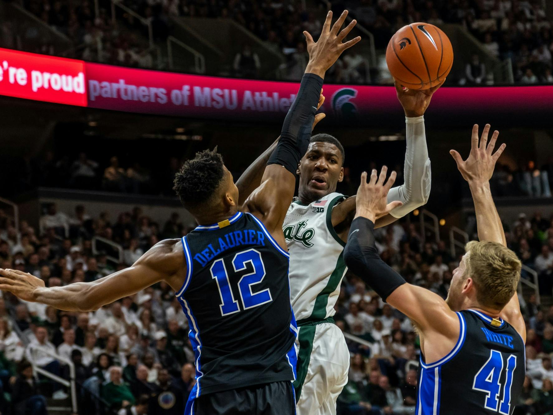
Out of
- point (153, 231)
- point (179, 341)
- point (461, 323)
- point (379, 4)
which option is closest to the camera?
point (461, 323)

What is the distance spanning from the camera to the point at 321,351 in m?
4.89

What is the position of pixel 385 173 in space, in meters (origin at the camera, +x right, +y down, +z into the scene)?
(0.56, -0.17, 3.84)

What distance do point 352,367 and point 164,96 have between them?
8177 millimetres

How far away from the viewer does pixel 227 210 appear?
12.7 feet

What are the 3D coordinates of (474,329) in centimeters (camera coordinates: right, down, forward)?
(91, 56, 343)

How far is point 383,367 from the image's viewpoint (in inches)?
480

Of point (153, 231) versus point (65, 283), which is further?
point (153, 231)

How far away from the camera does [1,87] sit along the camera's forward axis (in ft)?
49.9

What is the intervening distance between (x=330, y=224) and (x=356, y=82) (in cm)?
1408

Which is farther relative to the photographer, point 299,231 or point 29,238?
point 29,238

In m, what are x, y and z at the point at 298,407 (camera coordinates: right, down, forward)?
(0.14, 1.29, 4.84)

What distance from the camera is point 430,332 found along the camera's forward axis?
3.44 meters

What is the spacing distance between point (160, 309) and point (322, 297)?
8437 millimetres

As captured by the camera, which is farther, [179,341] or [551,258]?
[551,258]

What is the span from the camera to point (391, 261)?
16936mm

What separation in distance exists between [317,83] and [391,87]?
1458cm

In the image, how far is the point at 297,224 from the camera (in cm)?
512

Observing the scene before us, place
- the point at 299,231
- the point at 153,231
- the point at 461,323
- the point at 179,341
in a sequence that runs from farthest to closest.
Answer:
the point at 153,231, the point at 179,341, the point at 299,231, the point at 461,323

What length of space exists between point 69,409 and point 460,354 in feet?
27.0

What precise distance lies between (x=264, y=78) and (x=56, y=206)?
18.7 feet

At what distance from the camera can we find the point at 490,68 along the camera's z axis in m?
19.4

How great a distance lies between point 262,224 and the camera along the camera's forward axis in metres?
3.85
